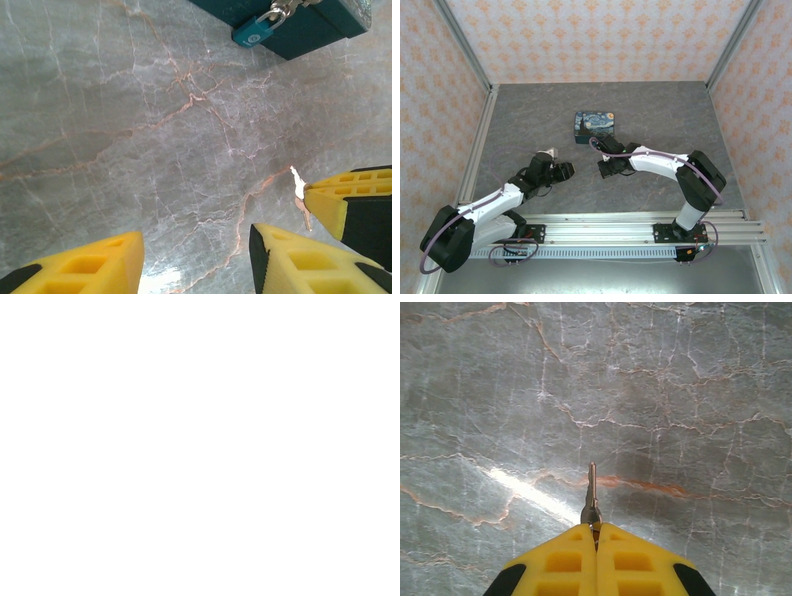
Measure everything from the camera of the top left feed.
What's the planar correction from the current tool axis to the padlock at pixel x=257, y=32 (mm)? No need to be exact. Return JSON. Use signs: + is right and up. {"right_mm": 49, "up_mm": 72}
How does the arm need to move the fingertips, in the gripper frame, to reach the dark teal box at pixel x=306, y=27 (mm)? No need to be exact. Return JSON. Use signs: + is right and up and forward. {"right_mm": 93, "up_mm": 76, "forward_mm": 159}
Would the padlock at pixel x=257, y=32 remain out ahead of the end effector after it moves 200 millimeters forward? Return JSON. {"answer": false}
